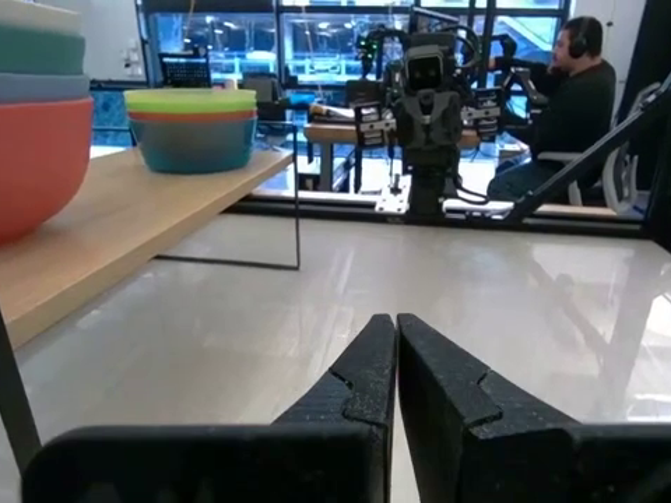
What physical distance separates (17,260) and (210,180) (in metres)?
0.187

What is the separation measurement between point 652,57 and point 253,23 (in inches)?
119.42

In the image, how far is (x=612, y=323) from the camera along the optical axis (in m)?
0.481

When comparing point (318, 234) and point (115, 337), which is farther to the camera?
point (318, 234)

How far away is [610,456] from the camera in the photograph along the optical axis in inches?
1.35

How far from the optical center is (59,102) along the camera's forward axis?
22.8 cm

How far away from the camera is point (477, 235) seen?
744mm

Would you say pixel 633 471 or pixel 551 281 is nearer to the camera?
pixel 633 471

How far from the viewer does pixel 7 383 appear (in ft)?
0.563

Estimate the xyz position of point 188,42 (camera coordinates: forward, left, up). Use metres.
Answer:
(4.072, 1.311, 1.862)

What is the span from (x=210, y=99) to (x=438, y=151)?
423mm

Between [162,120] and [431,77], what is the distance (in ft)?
1.120

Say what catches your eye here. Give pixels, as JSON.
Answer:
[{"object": "person", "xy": [572, 97]}]

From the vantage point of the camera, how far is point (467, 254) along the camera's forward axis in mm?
664

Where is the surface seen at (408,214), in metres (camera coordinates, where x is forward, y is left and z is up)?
(0.786, -0.128, 0.065)

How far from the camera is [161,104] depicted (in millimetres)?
382

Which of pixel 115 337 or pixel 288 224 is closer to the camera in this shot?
pixel 115 337

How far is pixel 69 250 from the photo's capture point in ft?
0.820
